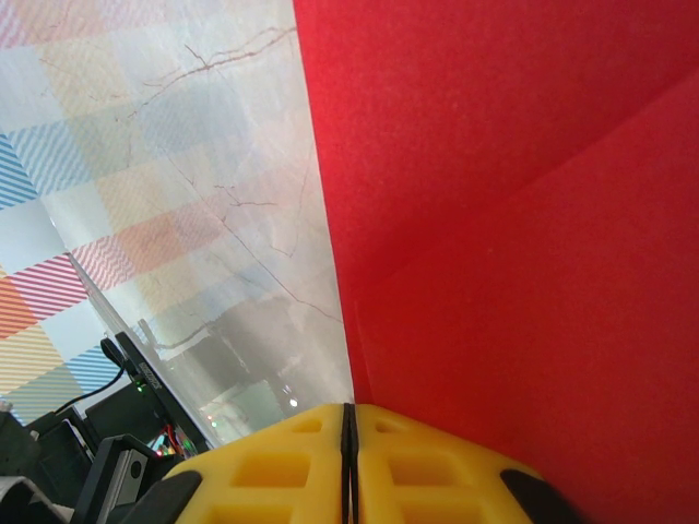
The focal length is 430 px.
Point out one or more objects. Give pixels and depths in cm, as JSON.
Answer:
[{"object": "red paper", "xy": [524, 218], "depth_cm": 4.5}]

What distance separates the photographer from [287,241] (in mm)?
89

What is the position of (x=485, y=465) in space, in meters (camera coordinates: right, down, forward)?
(0.021, 0.030, 0.063)

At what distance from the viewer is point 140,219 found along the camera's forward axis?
7.03 inches

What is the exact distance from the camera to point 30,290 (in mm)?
602

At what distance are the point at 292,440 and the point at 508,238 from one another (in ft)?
0.159

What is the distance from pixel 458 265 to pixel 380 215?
0.044 feet

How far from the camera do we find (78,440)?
0.379 m

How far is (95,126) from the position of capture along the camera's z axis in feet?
0.539

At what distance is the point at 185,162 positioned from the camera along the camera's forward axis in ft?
0.367

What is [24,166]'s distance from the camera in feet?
1.593

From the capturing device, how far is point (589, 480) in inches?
2.16

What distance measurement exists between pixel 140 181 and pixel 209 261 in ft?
0.149

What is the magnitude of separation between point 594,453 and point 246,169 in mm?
76

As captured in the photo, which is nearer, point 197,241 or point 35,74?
point 197,241

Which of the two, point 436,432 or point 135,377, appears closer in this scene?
point 436,432

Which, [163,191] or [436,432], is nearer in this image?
[436,432]

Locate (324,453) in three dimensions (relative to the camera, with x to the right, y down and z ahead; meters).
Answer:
(-0.003, 0.030, 0.067)
